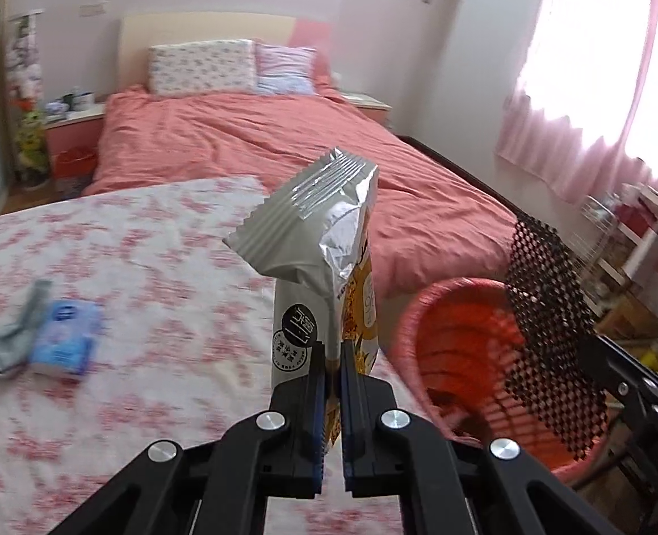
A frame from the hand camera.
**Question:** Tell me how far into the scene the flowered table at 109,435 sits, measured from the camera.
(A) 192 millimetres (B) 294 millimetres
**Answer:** A

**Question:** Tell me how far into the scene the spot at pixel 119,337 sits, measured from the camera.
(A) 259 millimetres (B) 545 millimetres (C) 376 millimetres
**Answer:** A

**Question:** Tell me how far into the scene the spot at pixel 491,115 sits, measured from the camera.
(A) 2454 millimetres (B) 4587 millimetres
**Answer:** A

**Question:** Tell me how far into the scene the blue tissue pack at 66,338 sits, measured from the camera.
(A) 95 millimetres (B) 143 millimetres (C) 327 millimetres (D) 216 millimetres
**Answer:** D

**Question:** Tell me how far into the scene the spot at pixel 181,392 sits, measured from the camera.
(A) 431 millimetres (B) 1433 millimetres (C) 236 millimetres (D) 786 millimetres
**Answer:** C

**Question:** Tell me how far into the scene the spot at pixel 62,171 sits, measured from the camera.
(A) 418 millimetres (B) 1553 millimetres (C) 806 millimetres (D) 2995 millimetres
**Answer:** B

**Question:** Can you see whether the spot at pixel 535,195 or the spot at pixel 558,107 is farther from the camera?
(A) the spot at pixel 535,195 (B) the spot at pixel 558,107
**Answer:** A

